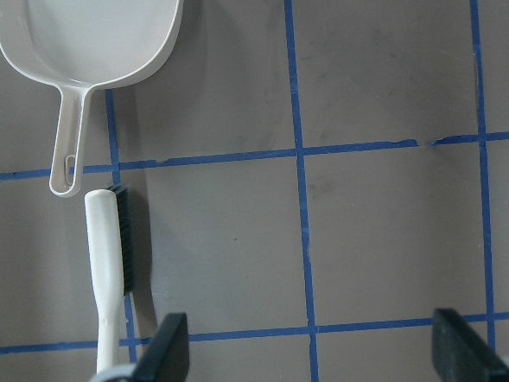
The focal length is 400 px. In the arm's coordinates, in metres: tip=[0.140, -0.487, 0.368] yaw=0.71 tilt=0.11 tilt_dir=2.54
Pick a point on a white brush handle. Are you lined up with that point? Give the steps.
White brush handle: at (100, 202)
Where the gripper would land: (296, 221)
Error right in the picture ≈ -0.234 m
Error up in the picture ≈ 0.032 m
Picture right, in the arm's axes = (cos(yaw), sin(yaw)) = (cos(0.71), sin(0.71)) = (0.758, 0.652)
Picture up, in the arm's axes = (-sin(yaw), cos(yaw)) = (-0.652, 0.758)
Move = error right × picture right + error up × picture up = -0.234 × (0.758, 0.652) + 0.032 × (-0.652, 0.758) = (-0.198, -0.128) m
New position = tip + move = (0.140, -0.487) + (-0.198, -0.128) = (-0.058, -0.615) m
Length of the move = √((-0.198)² + (-0.128)²) = 0.236 m
Lined up (within 0.02 m)? 0.236 ≥ 0.02, so no
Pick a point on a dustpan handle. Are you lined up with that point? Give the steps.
Dustpan handle: at (66, 175)
Where the gripper would land: (296, 221)
Error right in the picture ≈ -0.265 m
Error up in the picture ≈ 0.066 m
Picture right, in the arm's axes = (cos(yaw), sin(yaw)) = (cos(0.71), sin(0.71)) = (0.758, 0.652)
Picture up, in the arm's axes = (-sin(yaw), cos(yaw)) = (-0.652, 0.758)
Move = error right × picture right + error up × picture up = -0.265 × (0.758, 0.652) + 0.066 × (-0.652, 0.758) = (-0.244, -0.123) m
New position = tip + move = (0.140, -0.487) + (-0.244, -0.123) = (-0.104, -0.610) m
Length of the move = √((-0.244)² + (-0.123)²) = 0.273 m
Lined up (within 0.02 m)? 0.273 ≥ 0.02, so no
